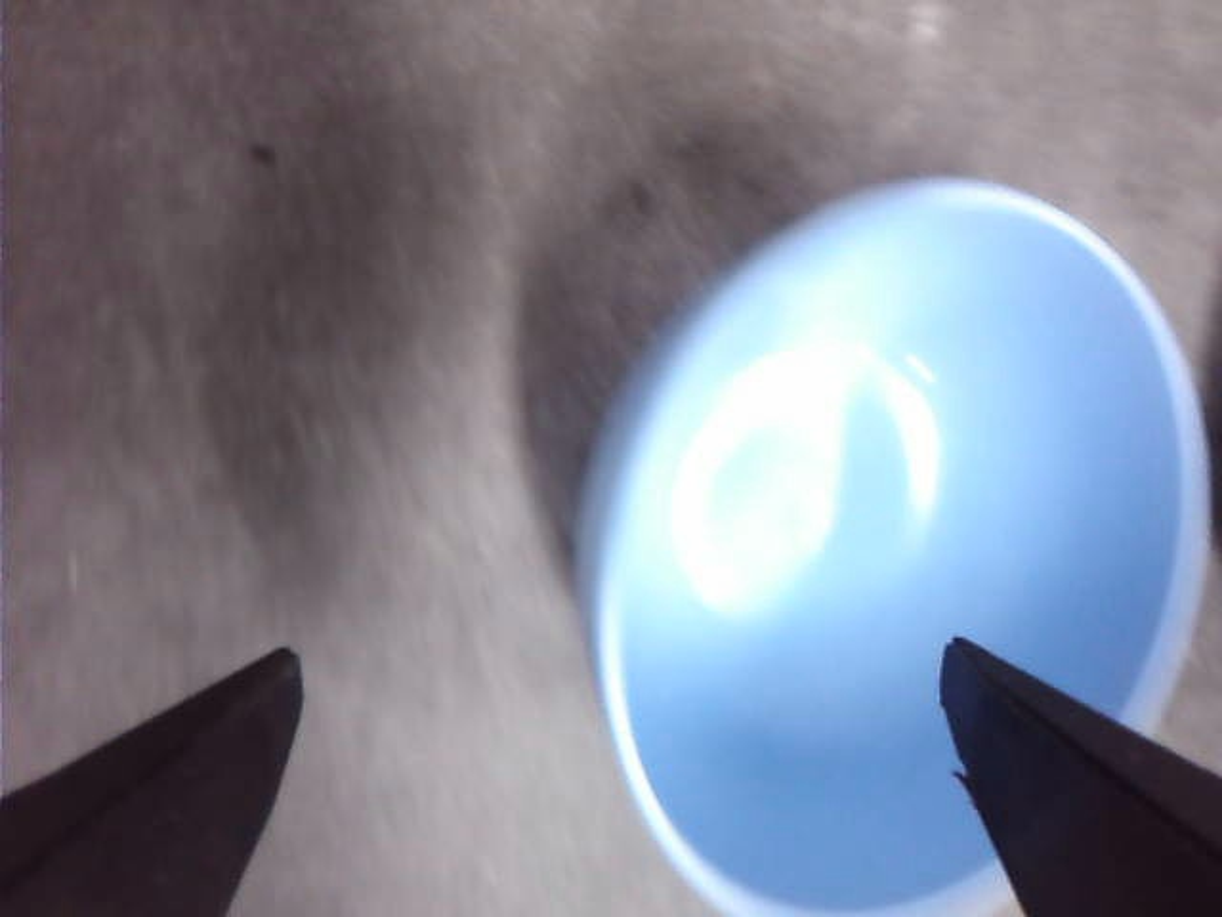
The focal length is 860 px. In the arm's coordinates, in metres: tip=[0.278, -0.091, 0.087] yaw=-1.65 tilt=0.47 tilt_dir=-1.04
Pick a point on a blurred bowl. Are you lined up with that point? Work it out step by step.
Blurred bowl: pixel (886, 547)
Where the gripper would land: (603, 645)
Gap right in the picture ≈ 0.096 m
Gap up in the picture ≈ -0.001 m
Picture right, in the arm's axes = (cos(yaw), sin(yaw)) = (cos(-1.65), sin(-1.65)) = (-0.079, -0.997)
Picture up, in the arm's axes = (-sin(yaw), cos(yaw)) = (0.997, -0.079)
Move = gap right * picture right + gap up * picture up = 0.096 * (-0.079, -0.997) + (-0.001) * (0.997, -0.079) = (-0.009, -0.096) m
Target = tip + move = (0.278, -0.091) + (-0.009, -0.096) = (0.269, -0.187) m
Distance to move = sqrt((-0.009)^2 + (-0.096)^2) = 0.096 m
Lined up (within 0.02 m)? 0.096 >= 0.02, so no
